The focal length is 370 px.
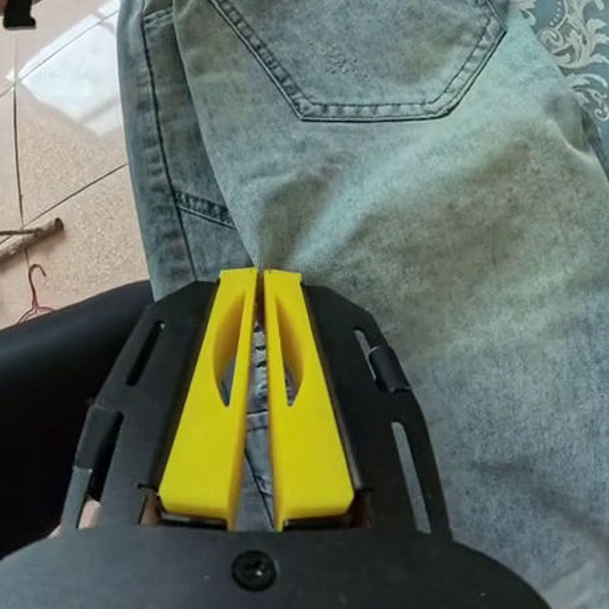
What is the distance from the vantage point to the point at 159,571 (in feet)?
0.141

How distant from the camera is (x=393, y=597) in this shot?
0.044 metres

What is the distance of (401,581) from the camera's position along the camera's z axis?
0.046m

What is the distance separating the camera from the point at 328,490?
0.211 ft

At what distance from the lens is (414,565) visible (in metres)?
0.048
